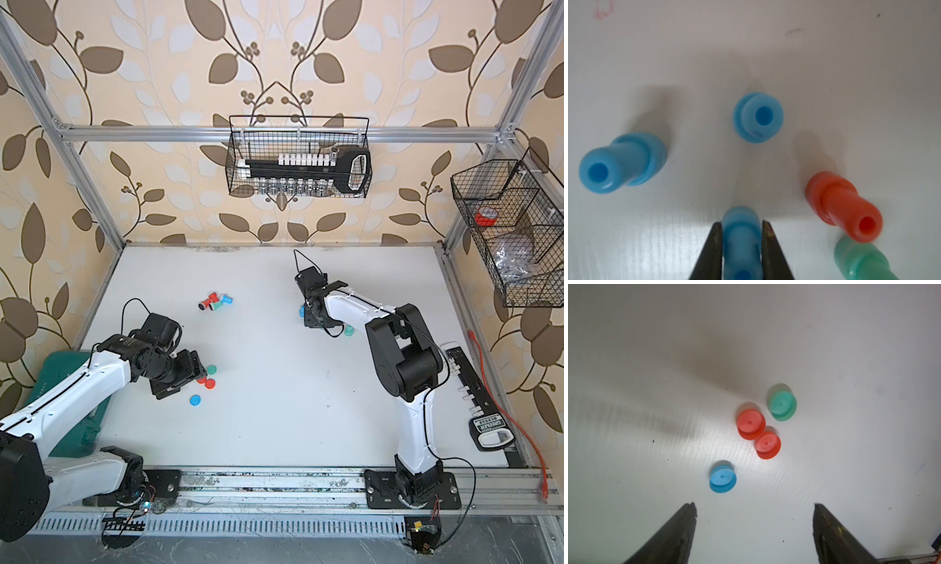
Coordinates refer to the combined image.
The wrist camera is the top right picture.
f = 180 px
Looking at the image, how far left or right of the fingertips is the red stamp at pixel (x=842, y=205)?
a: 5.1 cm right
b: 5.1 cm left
a
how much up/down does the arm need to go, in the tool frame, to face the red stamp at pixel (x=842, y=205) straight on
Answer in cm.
1.4 cm up
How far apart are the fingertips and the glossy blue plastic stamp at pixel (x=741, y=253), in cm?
1.3 cm
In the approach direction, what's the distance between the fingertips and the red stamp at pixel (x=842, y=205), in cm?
0.6 cm
